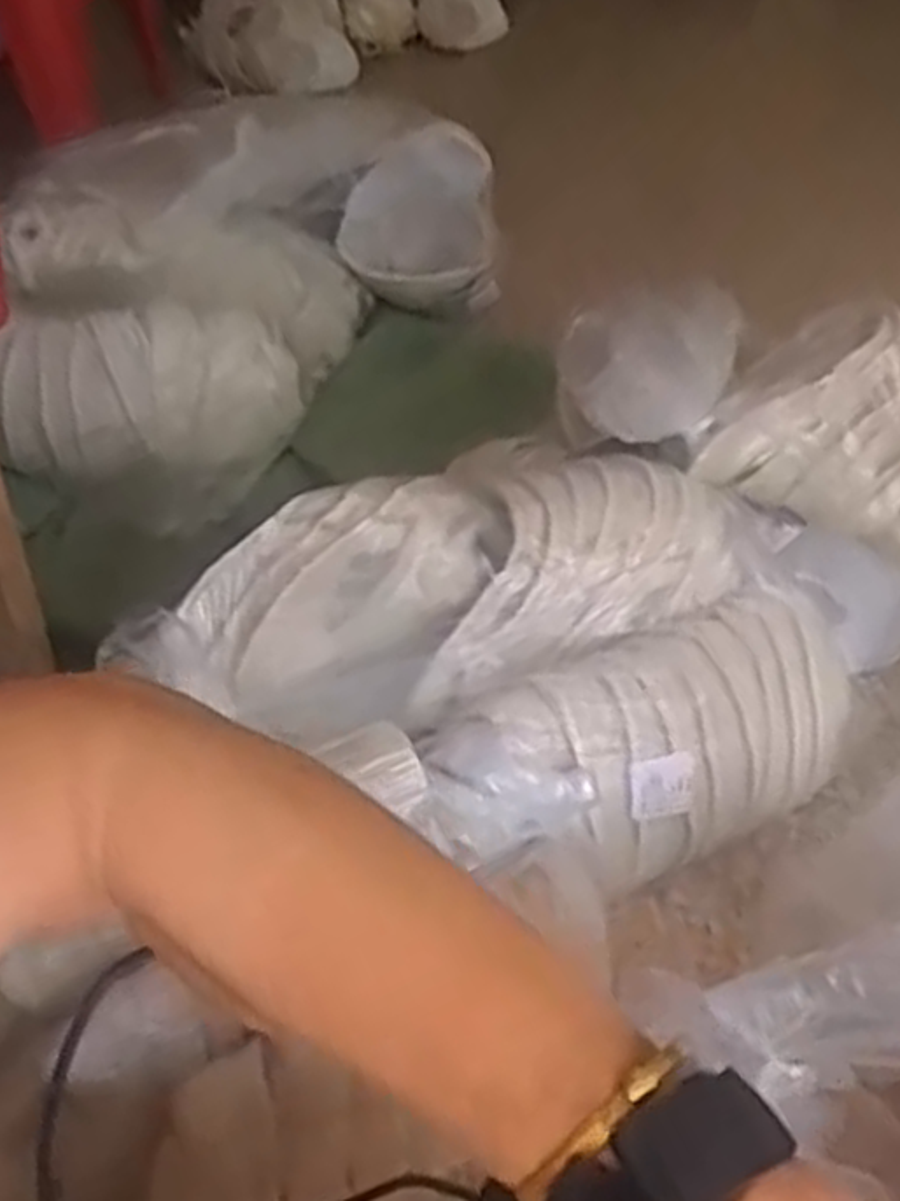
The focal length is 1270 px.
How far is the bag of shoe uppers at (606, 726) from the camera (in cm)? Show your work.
Opposite edges: (423, 831), (845, 663)
Physical size ≈ 33.1 cm
Size in the image = √((845 − 423)² + (831 − 663)²) = 454 px
Distance from the camera = focal length × physical size / size in the image = 1270 × 33.1 / 454 = 92.6 cm
